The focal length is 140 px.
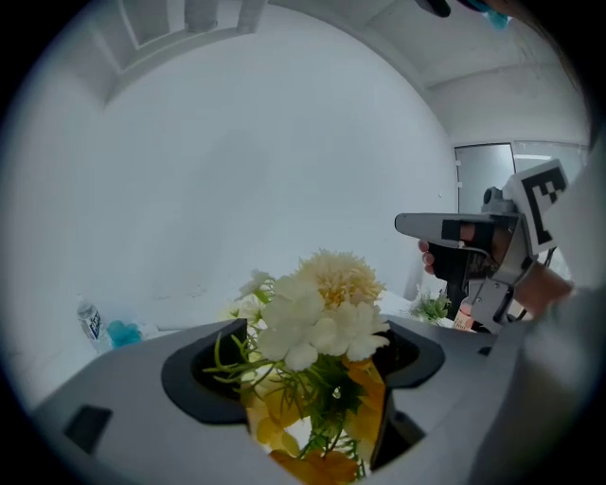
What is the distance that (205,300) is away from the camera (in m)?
0.395

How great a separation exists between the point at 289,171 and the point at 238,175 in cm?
16.5

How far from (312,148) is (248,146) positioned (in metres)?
0.228

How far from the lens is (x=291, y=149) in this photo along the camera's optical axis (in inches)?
17.06

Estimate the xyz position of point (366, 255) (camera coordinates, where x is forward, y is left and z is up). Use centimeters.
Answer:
(67.8, -30.6, -5.3)

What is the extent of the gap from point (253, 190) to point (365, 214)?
48.9 cm

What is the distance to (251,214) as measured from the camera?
1.378ft

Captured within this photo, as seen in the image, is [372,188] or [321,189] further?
[372,188]

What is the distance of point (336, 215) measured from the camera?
558mm

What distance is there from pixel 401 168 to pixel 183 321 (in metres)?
1.288

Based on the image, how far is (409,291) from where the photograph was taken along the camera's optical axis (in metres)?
1.022

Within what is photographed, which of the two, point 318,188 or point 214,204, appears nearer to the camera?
point 214,204

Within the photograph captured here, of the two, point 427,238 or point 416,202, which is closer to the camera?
point 427,238

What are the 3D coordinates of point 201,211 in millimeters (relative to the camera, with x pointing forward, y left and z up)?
(354, 301, 95)

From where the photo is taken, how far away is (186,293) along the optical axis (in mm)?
364

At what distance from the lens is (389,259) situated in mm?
780

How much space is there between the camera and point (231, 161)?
1.194ft

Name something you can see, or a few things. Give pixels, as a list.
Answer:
- blooms [318, 304]
